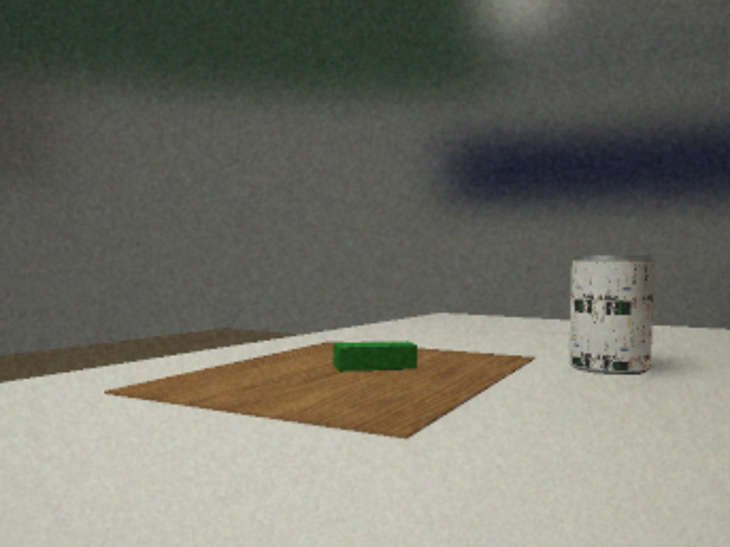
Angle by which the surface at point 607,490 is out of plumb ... 90°
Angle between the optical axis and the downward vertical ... 89°
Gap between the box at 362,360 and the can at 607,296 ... 6.1 inches
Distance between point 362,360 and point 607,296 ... 9.1 inches
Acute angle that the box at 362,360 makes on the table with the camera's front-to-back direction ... 75°
